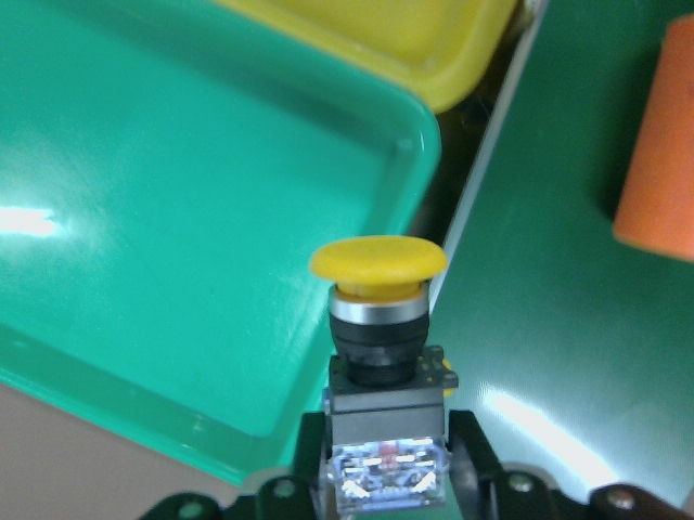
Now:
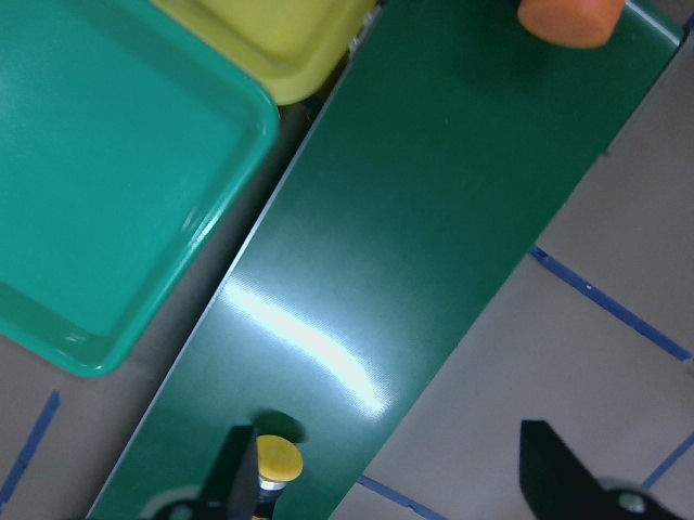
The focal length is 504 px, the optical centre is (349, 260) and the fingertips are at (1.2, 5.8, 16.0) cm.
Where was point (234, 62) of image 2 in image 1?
[374, 71]
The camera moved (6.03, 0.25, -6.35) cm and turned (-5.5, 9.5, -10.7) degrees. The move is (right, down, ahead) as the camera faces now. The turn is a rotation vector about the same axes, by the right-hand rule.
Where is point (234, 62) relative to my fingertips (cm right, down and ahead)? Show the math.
Match in image 1: (374, 71)
Lens distortion: small
With the camera's turn undone = (374, 71) rotated by (5.5, -9.5, 10.7) degrees = (331, 14)
Disparity in x = 331 - 234 = 97 px
Pixels from centre = 331 - 349 = -18 px
Depth = (focal length * move right - pixels from centre * move ahead) / disparity = (504 * 6.03 - (-18) * (-6.35)) / 97 = (3039.12 - 114.3) / 97 = 2924.82 / 97 = 30.2 cm
Right of the camera = (x - centre x) * depth / focal length = (234 - 349) * 30.2 / 504 = -6.9 cm
Down from the camera = (y - centre y) * depth / focal length = (62 - 260) * 30.2 / 504 = -11.9 cm
From the fingertips = (right, down, depth) - fingertips = (-6.9, -11.9, 30.2) - (1.2, 5.8, 16.0) = (-8.1, -17.7, 14.2) cm
Between the fingers? no
